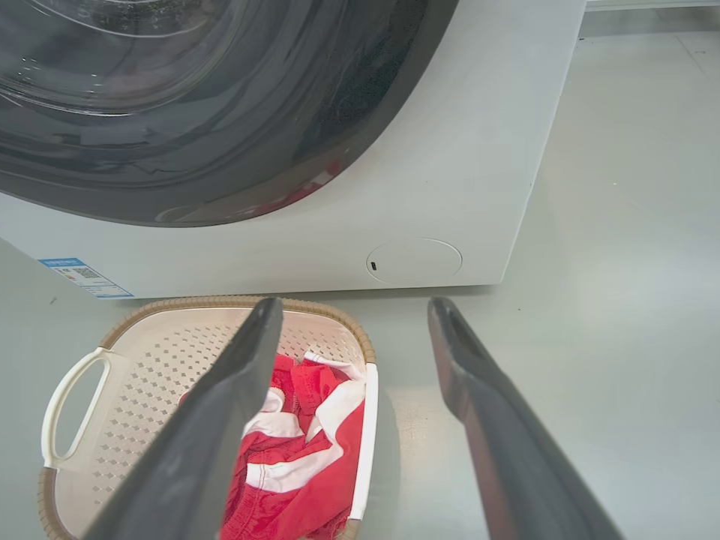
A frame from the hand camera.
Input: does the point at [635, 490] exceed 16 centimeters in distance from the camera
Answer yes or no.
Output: yes
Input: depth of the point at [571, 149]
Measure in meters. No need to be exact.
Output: 0.63 meters, roughly.
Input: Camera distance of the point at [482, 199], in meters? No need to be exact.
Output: About 0.35 meters from the camera.
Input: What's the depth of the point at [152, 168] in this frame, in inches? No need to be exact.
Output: Approximately 12 inches.
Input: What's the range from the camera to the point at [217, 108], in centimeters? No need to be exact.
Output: The camera is 27 centimeters from the point at [217, 108].
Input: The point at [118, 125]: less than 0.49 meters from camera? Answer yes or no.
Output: yes
